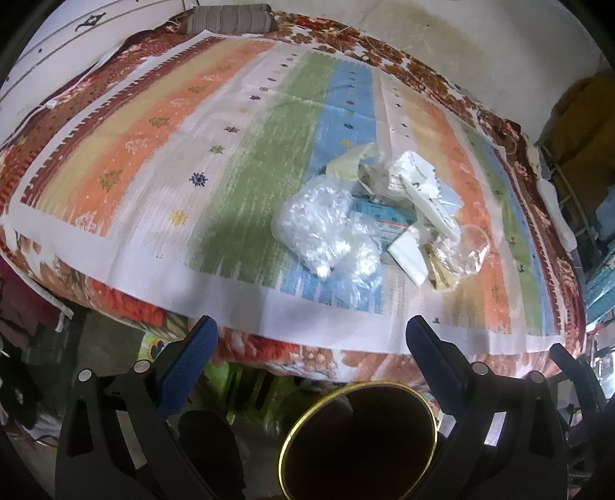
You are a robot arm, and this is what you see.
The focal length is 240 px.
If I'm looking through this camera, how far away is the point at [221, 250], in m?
0.234
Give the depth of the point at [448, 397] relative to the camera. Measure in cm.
6.3
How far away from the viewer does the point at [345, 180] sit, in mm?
270
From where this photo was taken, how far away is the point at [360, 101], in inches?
18.6
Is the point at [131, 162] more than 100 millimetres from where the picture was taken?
yes
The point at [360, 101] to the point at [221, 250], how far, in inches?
19.0
